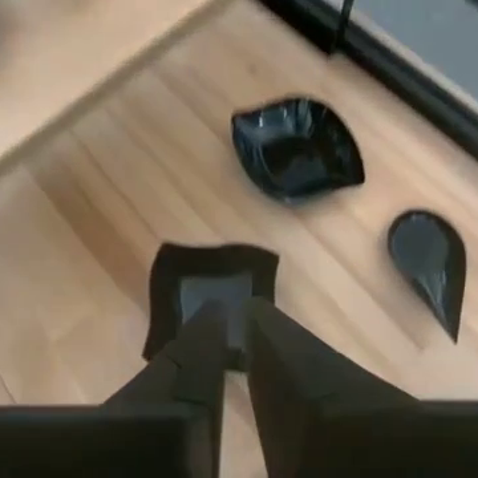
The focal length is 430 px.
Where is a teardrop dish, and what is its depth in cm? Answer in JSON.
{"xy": [428, 267], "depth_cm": 29.7}
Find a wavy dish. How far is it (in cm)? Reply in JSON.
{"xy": [295, 148], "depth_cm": 32.9}
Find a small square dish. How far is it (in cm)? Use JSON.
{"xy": [213, 284], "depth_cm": 31.7}
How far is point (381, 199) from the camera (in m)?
0.327
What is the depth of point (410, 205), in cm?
32.3
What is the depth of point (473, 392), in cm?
27.9
